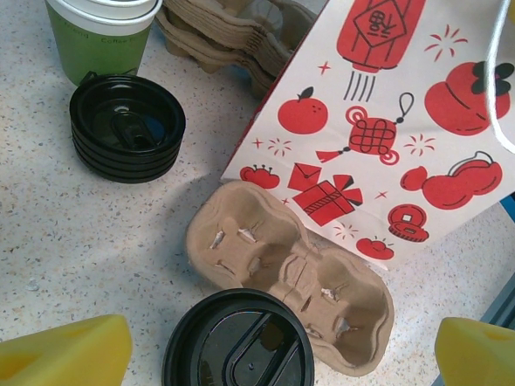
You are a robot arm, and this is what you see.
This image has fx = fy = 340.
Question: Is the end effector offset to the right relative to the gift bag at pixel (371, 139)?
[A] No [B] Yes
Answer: A

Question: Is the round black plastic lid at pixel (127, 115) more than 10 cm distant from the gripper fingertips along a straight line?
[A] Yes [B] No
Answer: A

